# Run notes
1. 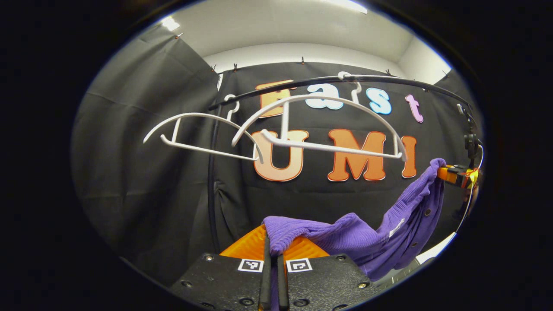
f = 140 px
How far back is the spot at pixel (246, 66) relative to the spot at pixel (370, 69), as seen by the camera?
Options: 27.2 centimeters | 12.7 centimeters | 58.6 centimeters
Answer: 27.2 centimeters
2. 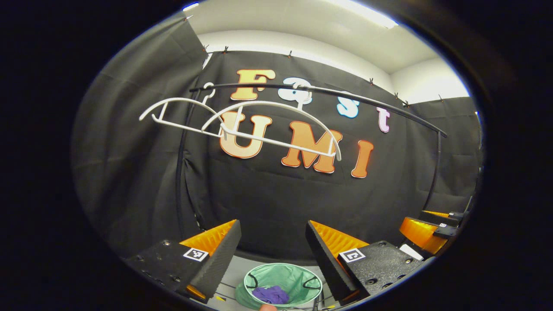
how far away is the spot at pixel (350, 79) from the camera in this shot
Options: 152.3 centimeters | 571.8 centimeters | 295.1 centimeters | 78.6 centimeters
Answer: 78.6 centimeters
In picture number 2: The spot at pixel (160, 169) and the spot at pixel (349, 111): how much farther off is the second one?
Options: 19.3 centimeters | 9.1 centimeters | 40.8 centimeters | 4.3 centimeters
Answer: 19.3 centimeters
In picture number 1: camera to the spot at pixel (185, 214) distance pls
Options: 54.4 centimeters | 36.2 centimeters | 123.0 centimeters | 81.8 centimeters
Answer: 54.4 centimeters
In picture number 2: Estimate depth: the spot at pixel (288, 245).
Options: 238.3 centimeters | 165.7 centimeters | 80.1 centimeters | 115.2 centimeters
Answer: 80.1 centimeters
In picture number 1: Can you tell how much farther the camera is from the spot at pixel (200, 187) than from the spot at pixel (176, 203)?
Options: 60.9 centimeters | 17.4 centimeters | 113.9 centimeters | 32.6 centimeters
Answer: 17.4 centimeters
